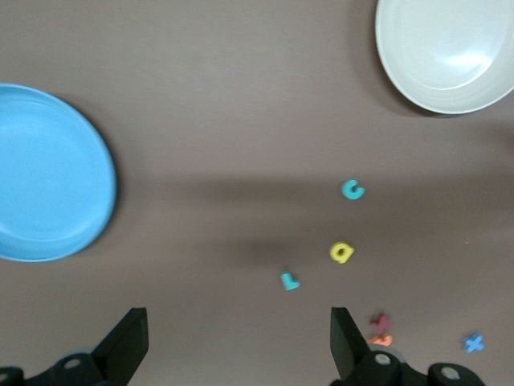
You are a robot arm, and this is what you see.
Q: Range to the blue plate near <48, 173> (cm)? No need to be exact. Answer 'can't see it' if you can't see it.
A: roughly 36cm
